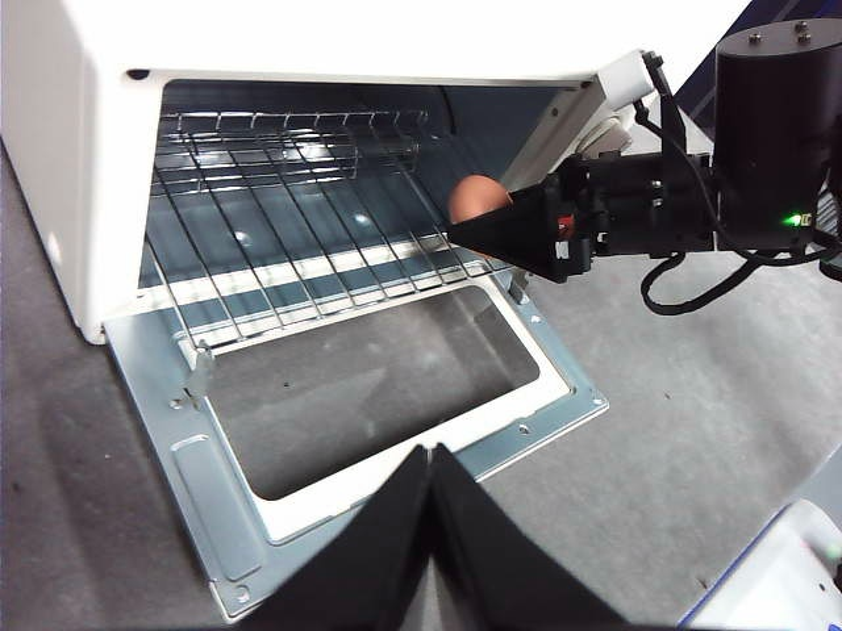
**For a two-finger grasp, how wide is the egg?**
The real-world width of the egg is close to 0.038 metres.

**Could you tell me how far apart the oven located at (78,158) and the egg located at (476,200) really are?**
A string stretched from the oven to the egg would measure 0.237 metres.

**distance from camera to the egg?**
In camera coordinates, the egg has a depth of 0.398 metres.

